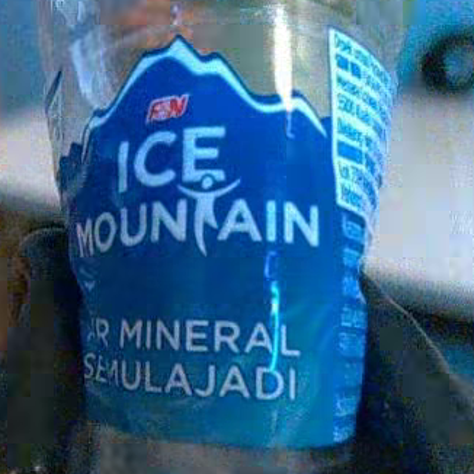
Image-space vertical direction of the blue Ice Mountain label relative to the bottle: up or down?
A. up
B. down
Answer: B. down
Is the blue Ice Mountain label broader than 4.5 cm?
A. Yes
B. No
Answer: B. No
